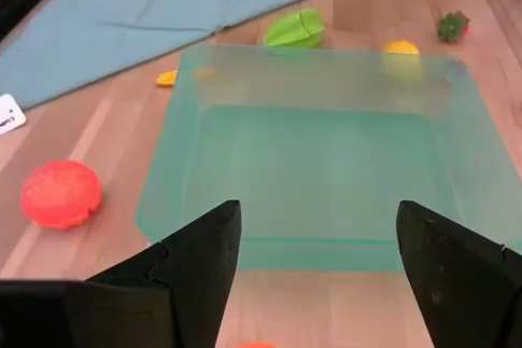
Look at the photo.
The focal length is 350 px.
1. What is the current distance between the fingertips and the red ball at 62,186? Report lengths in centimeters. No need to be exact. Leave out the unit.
22
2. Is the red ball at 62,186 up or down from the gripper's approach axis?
down
